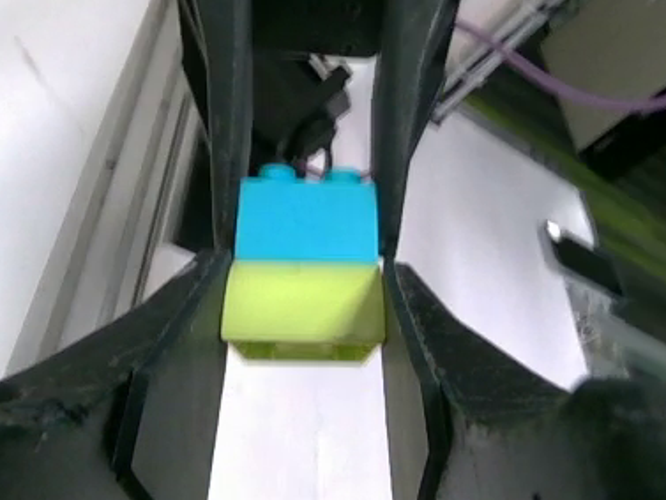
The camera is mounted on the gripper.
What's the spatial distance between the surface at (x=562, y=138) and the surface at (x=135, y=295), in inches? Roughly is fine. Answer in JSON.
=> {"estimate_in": 147}
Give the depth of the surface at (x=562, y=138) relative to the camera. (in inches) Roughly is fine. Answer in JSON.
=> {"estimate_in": 152}
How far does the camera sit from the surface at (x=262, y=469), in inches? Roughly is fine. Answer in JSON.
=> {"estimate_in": 18}
